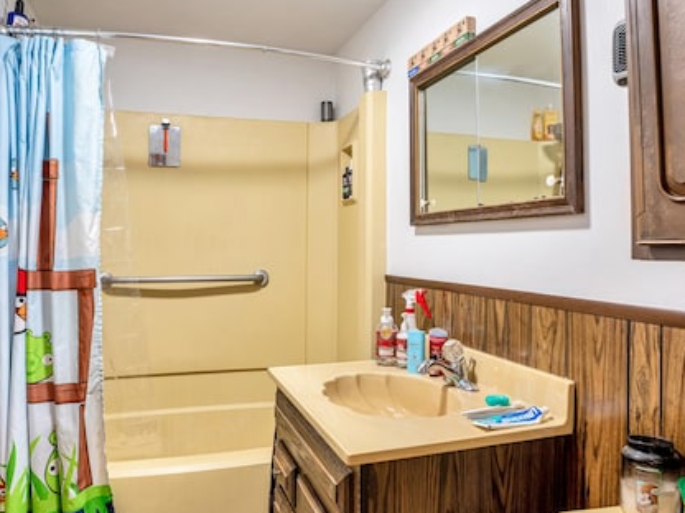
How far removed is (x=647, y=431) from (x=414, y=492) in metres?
0.47

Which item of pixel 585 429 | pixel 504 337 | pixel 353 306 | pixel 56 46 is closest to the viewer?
pixel 585 429

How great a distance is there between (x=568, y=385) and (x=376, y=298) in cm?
100

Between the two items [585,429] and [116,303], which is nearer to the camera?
[585,429]

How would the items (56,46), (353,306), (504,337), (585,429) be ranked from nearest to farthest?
(585,429) < (504,337) < (56,46) < (353,306)

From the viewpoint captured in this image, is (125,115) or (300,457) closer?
(300,457)

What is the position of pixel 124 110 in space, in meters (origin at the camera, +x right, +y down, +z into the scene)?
(-1.04, -0.69, 2.49)

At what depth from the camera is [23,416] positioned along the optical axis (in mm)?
1654

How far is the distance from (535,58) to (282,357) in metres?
1.87

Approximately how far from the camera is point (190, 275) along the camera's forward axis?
8.38 ft

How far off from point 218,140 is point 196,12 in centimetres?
57

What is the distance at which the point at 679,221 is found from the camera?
782 mm

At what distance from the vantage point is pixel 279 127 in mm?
2698

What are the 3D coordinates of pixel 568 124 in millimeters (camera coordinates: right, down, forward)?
(512, -298, 1217)

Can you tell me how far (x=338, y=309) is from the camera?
2.60m

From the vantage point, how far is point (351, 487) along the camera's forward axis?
103 centimetres

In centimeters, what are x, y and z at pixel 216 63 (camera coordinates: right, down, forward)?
(-64, -97, 265)

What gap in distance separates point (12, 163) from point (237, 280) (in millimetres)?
1167

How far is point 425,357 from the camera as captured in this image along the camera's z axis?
5.30 ft

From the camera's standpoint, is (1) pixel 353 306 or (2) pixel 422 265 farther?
(1) pixel 353 306

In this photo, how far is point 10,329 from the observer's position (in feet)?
5.44

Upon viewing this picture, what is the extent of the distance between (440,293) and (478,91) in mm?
627

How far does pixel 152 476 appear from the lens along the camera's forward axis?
187 cm
